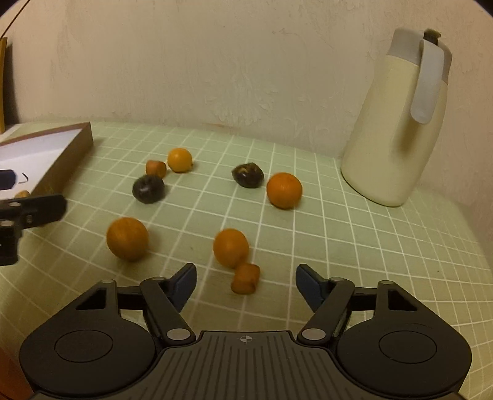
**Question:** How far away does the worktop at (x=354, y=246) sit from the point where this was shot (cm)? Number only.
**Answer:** 24.3

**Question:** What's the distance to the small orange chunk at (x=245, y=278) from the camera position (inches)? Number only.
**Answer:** 7.1

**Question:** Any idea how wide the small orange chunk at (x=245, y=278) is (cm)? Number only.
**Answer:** 2.1

